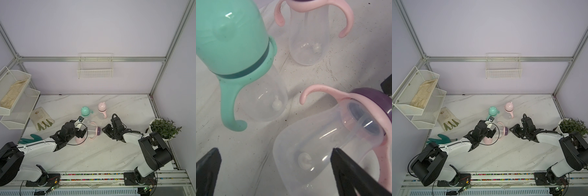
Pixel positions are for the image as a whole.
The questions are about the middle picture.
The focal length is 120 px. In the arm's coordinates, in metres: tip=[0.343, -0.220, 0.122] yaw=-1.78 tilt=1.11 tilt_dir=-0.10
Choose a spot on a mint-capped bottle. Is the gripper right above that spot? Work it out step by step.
Mint-capped bottle: pixel (223, 35)
Going straight down, the gripper lands at: (292, 167)
Offset right in the picture ~ -0.024 m
Offset up in the picture ~ 0.060 m
Picture right, in the arm's axes = (cos(yaw), sin(yaw)) = (cos(-1.78), sin(-1.78)) = (-0.208, -0.978)
Picture up, in the arm's axes = (-sin(yaw), cos(yaw)) = (0.978, -0.208)
Move = offset right * picture right + offset up * picture up = -0.024 * (-0.208, -0.978) + 0.060 * (0.978, -0.208) = (0.064, 0.011) m
Target = tip + move = (0.343, -0.220) + (0.064, 0.011) = (0.407, -0.209) m
Distance to move = sqrt(0.064**2 + 0.011**2) = 0.065 m
Lined up (within 0.02 m)? 0.065 >= 0.02, so no
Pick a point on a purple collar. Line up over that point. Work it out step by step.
Purple collar: pixel (389, 109)
Going straight down, the gripper lands at: (292, 167)
Offset right in the picture ~ 0.113 m
Offset up in the picture ~ 0.041 m
Picture right, in the arm's axes = (cos(yaw), sin(yaw)) = (cos(-1.78), sin(-1.78)) = (-0.208, -0.978)
Picture up, in the arm's axes = (-sin(yaw), cos(yaw)) = (0.978, -0.208)
Move = offset right * picture right + offset up * picture up = 0.113 * (-0.208, -0.978) + 0.041 * (0.978, -0.208) = (0.017, -0.119) m
Target = tip + move = (0.343, -0.220) + (0.017, -0.119) = (0.360, -0.339) m
Distance to move = sqrt(0.017**2 + (-0.119)**2) = 0.120 m
Lined up to begin with (within 0.02 m)? 0.120 >= 0.02, so no
